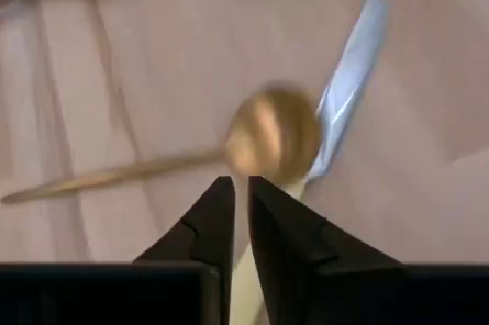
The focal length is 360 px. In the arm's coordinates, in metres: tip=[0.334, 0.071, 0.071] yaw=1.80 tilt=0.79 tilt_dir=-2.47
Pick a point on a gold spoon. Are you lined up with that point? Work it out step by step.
Gold spoon: at (271, 136)
Where the gripper would land if lowered straight down: (288, 214)
Error right in the picture ≈ -0.001 m
Error up in the picture ≈ 0.033 m
Picture right, in the arm's axes = (cos(yaw), sin(yaw)) = (cos(1.80), sin(1.80)) = (-0.227, 0.974)
Picture up, in the arm's axes = (-sin(yaw), cos(yaw)) = (-0.974, -0.227)
Move = error right × picture right + error up × picture up = -0.001 × (-0.227, 0.974) + 0.033 × (-0.974, -0.227) = (-0.032, -0.008) m
Goal = tip + move = (0.334, 0.071) + (-0.032, -0.008) = (0.302, 0.063) m
Length of the move = √((-0.032)² + (-0.008)²) = 0.033 m
Lined up (within 0.02 m)? 0.033 ≥ 0.02, so no
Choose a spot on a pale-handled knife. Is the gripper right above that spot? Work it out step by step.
Pale-handled knife: at (351, 73)
Where the gripper would land if lowered straight down: (288, 214)
Error right in the picture ≈ 0.038 m
Error up in the picture ≈ 0.069 m
Picture right, in the arm's axes = (cos(yaw), sin(yaw)) = (cos(1.80), sin(1.80)) = (-0.227, 0.974)
Picture up, in the arm's axes = (-sin(yaw), cos(yaw)) = (-0.974, -0.227)
Move = error right × picture right + error up × picture up = 0.038 × (-0.227, 0.974) + 0.069 × (-0.974, -0.227) = (-0.076, 0.021) m
Goal = tip + move = (0.334, 0.071) + (-0.076, 0.021) = (0.258, 0.092) m
Length of the move = √((-0.076)² + 0.021²) = 0.079 m
Lined up (within 0.02 m)? 0.079 ≥ 0.02, so no
